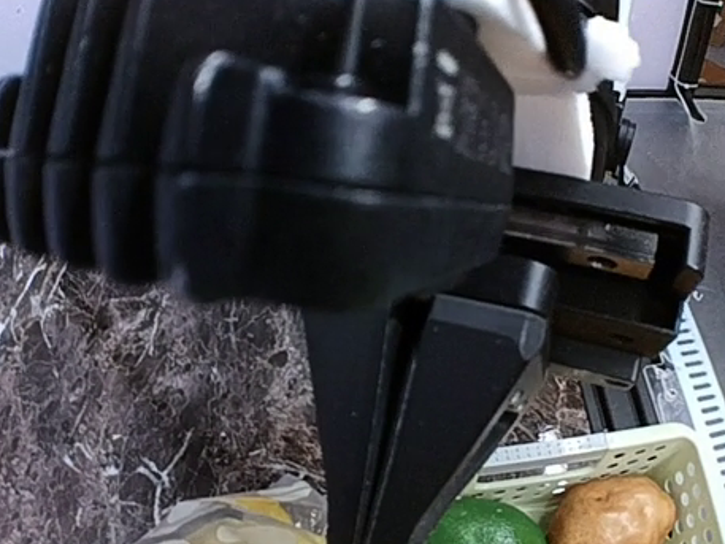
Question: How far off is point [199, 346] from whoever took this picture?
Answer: I'd say 459 mm.

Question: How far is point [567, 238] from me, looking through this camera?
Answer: 97 mm or so.

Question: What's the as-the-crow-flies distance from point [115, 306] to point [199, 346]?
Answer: Best guess: 111 mm.

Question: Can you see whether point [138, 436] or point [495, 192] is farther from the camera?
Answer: Looks like point [138, 436].

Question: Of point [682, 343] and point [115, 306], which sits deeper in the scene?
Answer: My answer is point [115, 306].

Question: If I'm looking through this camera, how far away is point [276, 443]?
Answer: Depth: 396 mm.

